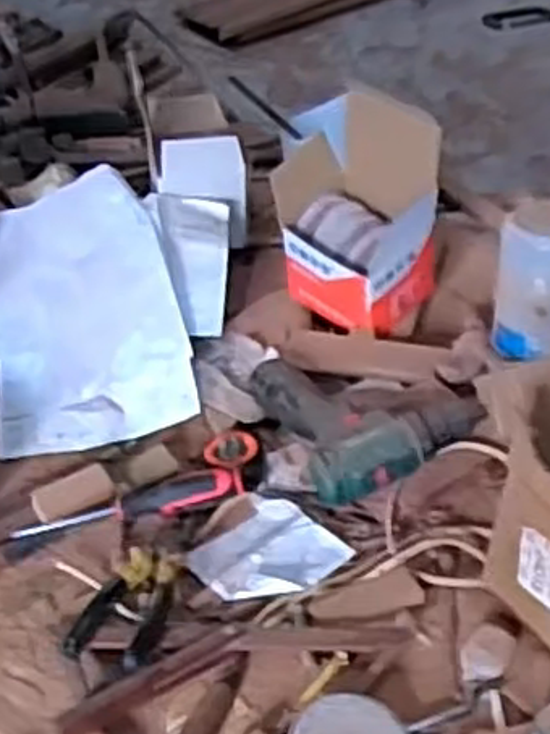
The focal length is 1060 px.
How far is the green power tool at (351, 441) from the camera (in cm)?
100.8
